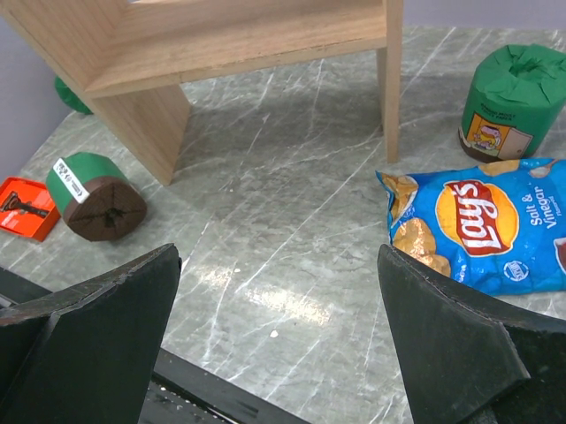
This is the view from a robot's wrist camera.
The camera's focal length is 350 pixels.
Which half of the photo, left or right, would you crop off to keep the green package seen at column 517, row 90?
Left

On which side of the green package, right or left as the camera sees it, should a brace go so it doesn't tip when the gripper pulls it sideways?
Left

